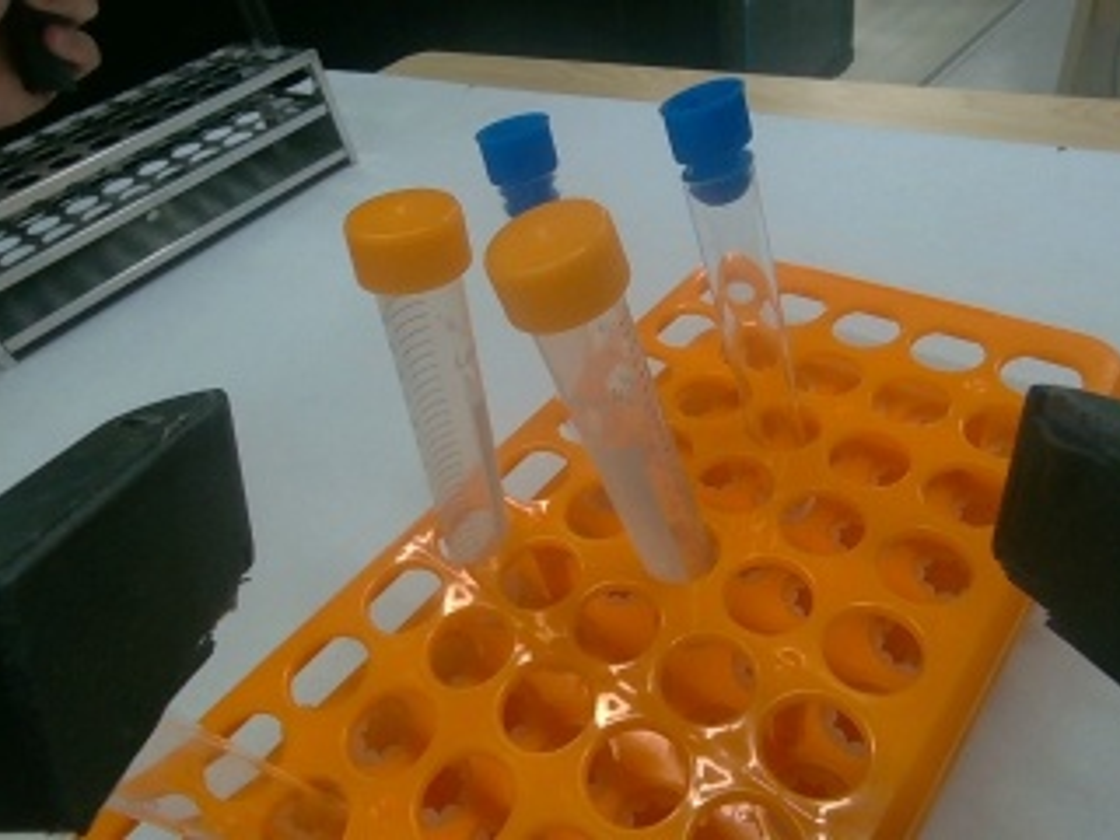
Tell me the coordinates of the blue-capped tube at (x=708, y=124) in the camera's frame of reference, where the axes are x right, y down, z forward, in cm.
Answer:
(2.6, -5.4, 13.9)
